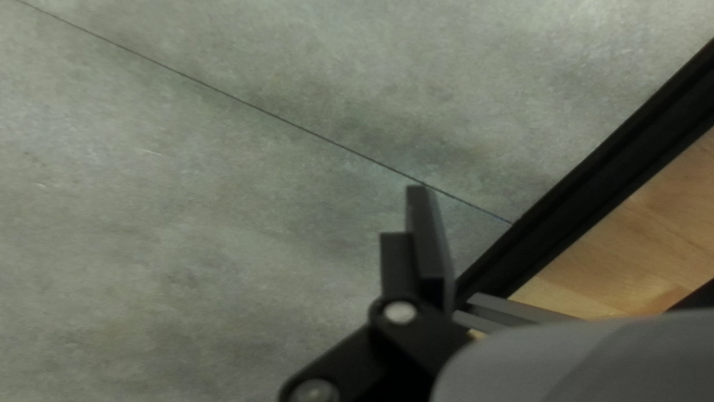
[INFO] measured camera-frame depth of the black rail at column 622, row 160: 0.261 meters
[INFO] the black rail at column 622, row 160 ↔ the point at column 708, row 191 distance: 0.062 meters
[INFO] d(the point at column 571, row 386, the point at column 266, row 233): 0.232 meters
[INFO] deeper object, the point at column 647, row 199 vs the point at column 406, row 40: the point at column 647, row 199
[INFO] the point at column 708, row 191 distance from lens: 0.283 meters
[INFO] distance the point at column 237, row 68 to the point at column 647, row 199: 0.214 meters
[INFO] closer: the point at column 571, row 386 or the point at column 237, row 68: the point at column 571, row 386
